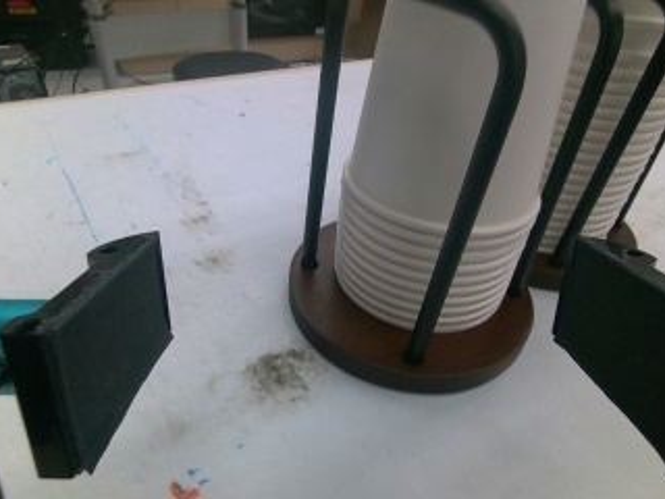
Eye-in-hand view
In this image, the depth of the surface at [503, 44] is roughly 10.1 cm.
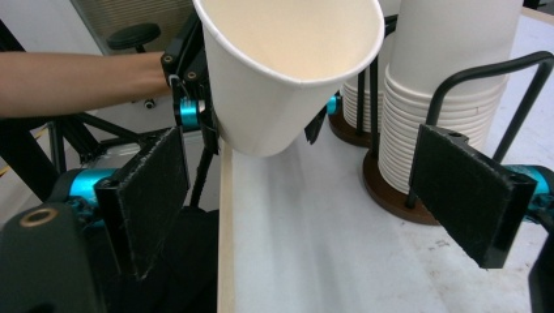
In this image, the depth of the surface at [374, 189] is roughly 24.9 cm.
